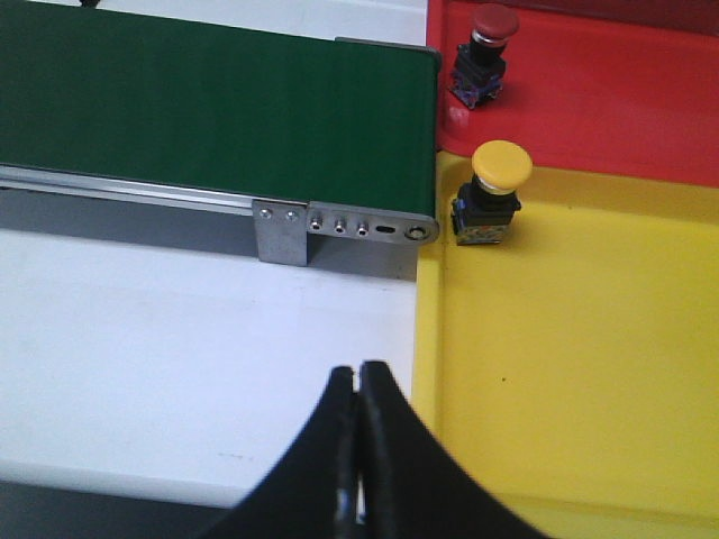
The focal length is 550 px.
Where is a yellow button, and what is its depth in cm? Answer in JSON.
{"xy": [500, 162], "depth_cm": 34.5}
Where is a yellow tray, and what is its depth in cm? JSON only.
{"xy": [567, 359], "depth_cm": 35.8}
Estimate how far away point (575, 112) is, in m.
0.484
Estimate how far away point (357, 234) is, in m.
0.338
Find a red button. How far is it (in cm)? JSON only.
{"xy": [495, 21], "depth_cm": 42.3}
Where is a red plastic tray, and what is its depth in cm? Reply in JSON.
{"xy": [602, 96], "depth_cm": 49.7}
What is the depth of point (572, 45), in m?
0.532
